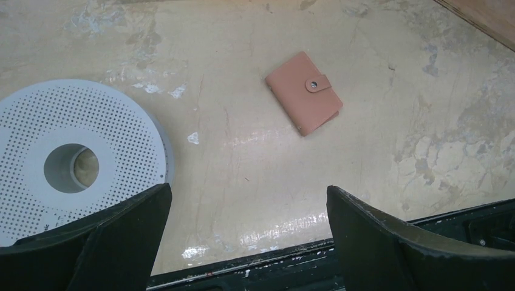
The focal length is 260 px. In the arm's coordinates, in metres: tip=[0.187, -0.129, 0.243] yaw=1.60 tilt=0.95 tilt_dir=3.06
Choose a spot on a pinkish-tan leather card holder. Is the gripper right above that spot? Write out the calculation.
Pinkish-tan leather card holder: pixel (299, 85)
Going straight down, the gripper lands at: (228, 180)
Offset right in the image ≈ 0.100 m
Offset up in the image ≈ 0.140 m
Image right, in the arm's axes = (cos(yaw), sin(yaw)) = (cos(1.60), sin(1.60)) = (-0.029, 1.000)
Image up, in the arm's axes = (-sin(yaw), cos(yaw)) = (-1.000, -0.029)
Move = offset right × image right + offset up × image up = 0.100 × (-0.029, 1.000) + 0.140 × (-1.000, -0.029) = (-0.143, 0.096) m
New position = tip + move = (0.187, -0.129) + (-0.143, 0.096) = (0.044, -0.033) m
Distance to move = √((-0.143)² + 0.096²) = 0.172 m
Lined up (within 0.02 m)? 0.172 ≥ 0.02, so no
